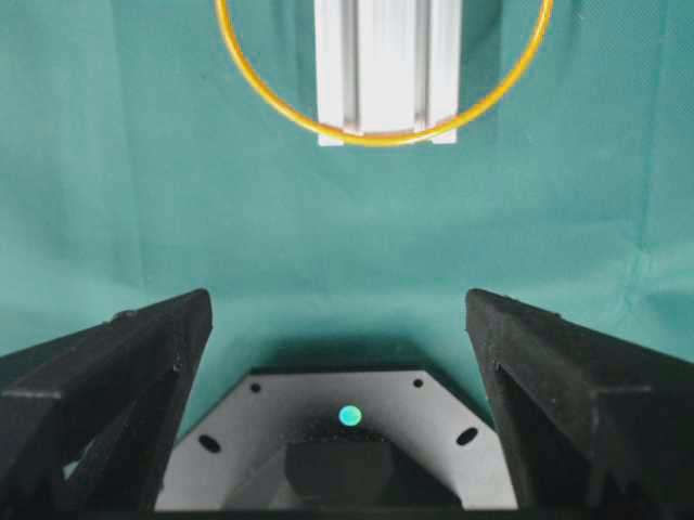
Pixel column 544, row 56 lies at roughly 32 cm from the camera.
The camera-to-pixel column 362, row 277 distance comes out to 38 cm.
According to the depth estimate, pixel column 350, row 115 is 32 cm from the camera.
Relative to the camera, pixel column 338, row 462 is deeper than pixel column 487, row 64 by 6 cm.
